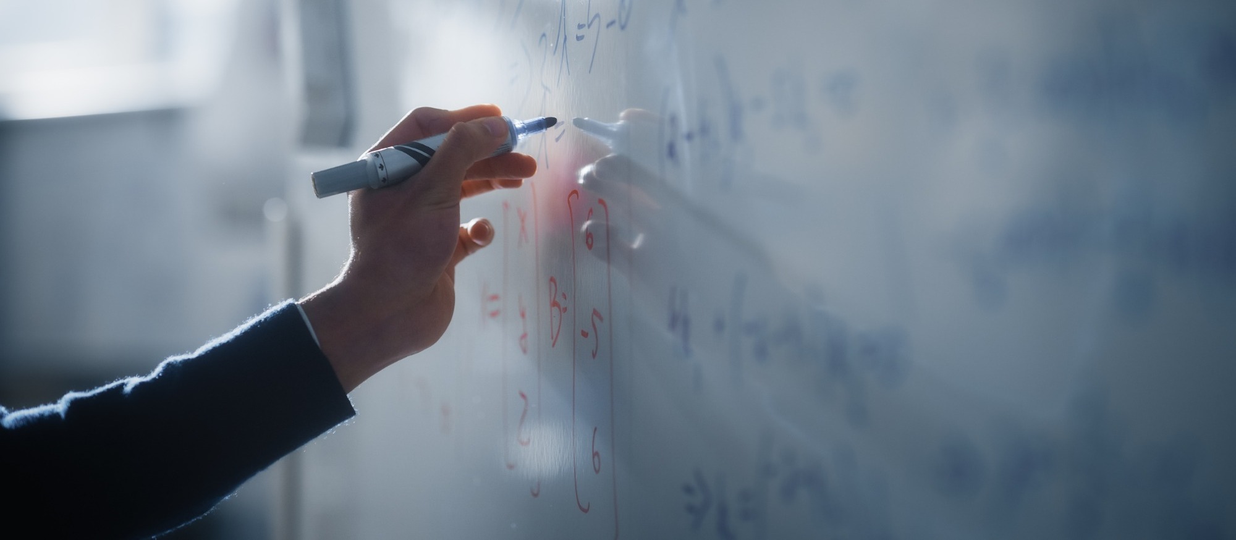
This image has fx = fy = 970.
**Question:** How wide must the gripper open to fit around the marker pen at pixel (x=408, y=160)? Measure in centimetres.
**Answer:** Around 1.6 cm across.

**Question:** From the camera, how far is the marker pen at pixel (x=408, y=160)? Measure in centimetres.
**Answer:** Roughly 51.7 cm from the viewpoint.

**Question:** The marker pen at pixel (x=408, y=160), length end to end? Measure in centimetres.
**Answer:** Around 13.2 cm, longest side.

